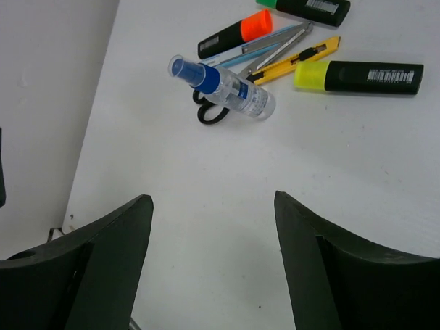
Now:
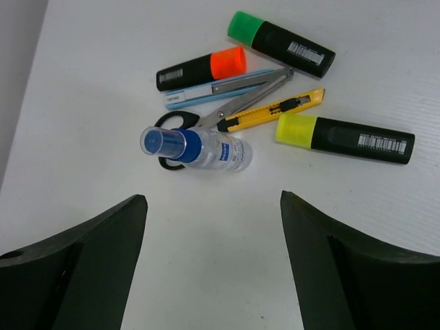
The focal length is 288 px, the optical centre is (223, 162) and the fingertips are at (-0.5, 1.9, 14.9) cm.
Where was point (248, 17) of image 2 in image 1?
out of view
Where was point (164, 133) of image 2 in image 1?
[187, 62]
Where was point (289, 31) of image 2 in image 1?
out of view
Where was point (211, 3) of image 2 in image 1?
out of view
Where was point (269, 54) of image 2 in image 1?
[291, 13]
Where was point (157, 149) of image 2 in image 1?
[178, 72]
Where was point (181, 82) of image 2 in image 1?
[217, 48]
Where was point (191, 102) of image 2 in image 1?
[225, 64]
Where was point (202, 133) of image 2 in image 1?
[221, 70]
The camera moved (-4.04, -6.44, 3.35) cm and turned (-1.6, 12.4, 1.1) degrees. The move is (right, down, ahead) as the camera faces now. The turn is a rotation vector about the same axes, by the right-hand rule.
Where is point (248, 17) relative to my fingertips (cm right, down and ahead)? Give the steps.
Same point in image 1: out of view, so can't triangulate
Estimated depth: about 27.0 cm
Right of the camera = (x - centre x) * depth / focal length = (248 - 223) * 27.0 / 288 = 2.3 cm
Down from the camera = (y - centre y) * depth / focal length = (17 - 162) * 27.0 / 288 = -13.6 cm
From the fingertips = (right, down, depth) - fingertips = (2.3, -13.6, 27.0) - (-0.5, 1.9, 14.9) = (2.8, -15.5, 12.1) cm
Would the fingertips close on that exact spot? no
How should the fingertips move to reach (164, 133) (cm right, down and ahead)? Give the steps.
Same point in image 1: (187, 62)
Lens distortion: small
Corrected for the turn = (187, 62) rotated by (1.6, -12.4, -1.1) degrees = (118, 49)
Parallax in y = 49 - 133 = -84 px
Pixels from centre = 49 - 162 = -113 px
Depth = (focal length * move down - pixels from centre * move ahead) / parallax = (288 * (-6.44) - (-113) * 3.35) / (-84) = (-1854.72 - (-378.55)) / (-84) = -1476.17 / (-84) = 17.6 cm
Right of the camera = (x - centre x) * depth / focal length = (164 - 223) * 17.6 / 288 = -3.6 cm
Down from the camera = (y - centre y) * depth / focal length = (133 - 162) * 17.6 / 288 = -1.8 cm
From the fingertips = (right, down, depth) - fingertips = (-3.6, -1.8, 17.6) - (-0.5, 1.9, 14.9) = (-3.1, -3.7, 2.7) cm
Would the fingertips close on that exact spot? no
